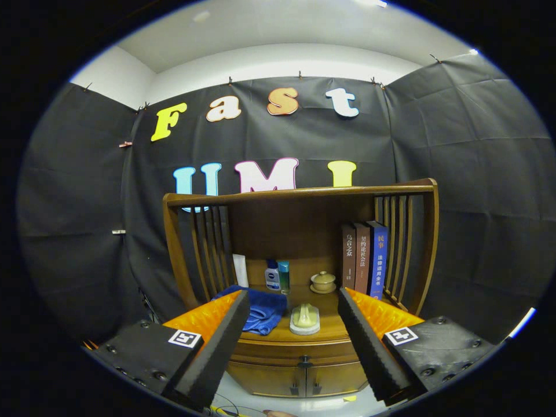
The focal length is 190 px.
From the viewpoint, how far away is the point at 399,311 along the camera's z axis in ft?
0.260

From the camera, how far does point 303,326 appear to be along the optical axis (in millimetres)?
352

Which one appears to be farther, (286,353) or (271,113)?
(271,113)

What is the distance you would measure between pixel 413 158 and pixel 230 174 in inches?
42.07

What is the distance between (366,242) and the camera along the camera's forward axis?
1.530 ft

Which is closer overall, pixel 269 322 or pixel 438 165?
pixel 269 322

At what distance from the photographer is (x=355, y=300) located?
0.355 ft

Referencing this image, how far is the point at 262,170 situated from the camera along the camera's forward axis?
39.65 inches

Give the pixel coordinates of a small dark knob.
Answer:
(305,363)

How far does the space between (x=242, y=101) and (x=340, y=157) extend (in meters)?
0.788

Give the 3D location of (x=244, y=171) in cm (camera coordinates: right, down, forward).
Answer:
(-18.3, -23.0, 100.9)

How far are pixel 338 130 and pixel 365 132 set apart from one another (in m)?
0.177

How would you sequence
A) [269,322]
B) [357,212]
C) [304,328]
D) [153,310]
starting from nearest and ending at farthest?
[304,328], [269,322], [357,212], [153,310]

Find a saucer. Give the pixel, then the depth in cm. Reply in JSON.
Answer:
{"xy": [323, 291], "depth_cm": 55.0}

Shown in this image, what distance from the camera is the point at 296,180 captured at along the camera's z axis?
3.272 ft

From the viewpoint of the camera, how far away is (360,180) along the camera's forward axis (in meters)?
0.984

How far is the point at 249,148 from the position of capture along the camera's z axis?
1034 mm

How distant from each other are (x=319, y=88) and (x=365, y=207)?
1.087 metres

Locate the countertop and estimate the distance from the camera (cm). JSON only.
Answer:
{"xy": [324, 333], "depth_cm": 34.4}

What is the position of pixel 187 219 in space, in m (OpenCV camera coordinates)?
(-0.523, 0.065, 1.004)
